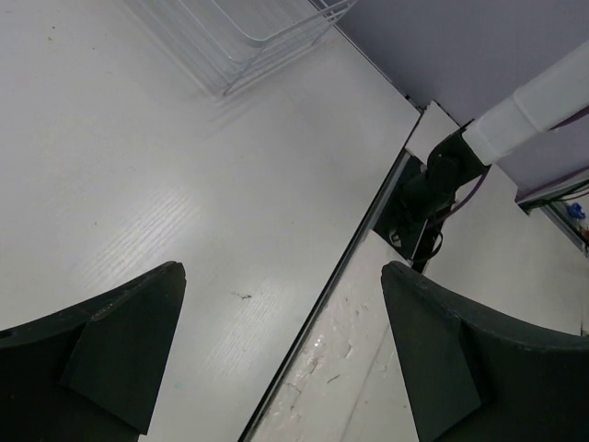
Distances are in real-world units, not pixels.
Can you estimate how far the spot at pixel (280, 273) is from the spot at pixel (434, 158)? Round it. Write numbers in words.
Twenty-six centimetres.
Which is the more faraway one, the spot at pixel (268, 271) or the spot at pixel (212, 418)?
The spot at pixel (268, 271).
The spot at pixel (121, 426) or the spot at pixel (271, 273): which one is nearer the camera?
The spot at pixel (121, 426).
